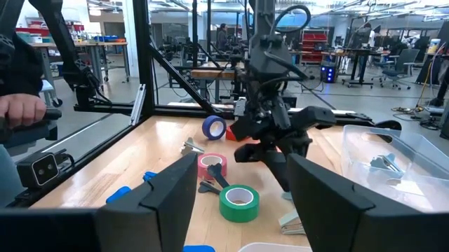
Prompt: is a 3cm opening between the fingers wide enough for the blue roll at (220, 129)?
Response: No.

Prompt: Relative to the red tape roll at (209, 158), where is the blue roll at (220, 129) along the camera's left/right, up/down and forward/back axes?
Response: Right 2.1cm; up 5.6cm; forward 14.0cm.

